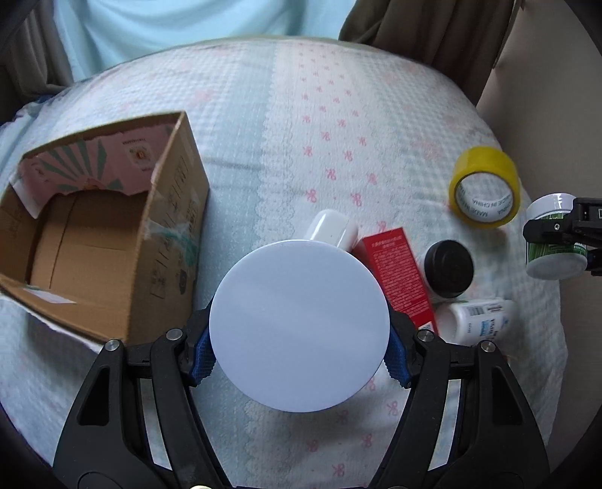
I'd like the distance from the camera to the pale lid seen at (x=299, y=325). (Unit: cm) Approximately 7.3 centimetres
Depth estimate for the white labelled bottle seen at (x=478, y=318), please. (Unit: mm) Approximately 144 millimetres
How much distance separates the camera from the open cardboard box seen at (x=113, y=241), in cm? Approximately 19.0 centimetres
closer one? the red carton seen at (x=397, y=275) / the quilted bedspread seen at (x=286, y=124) The red carton
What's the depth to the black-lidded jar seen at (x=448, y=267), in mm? Approximately 164 millimetres
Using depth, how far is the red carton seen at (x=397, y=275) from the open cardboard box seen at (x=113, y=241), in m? Approximately 0.279 metres
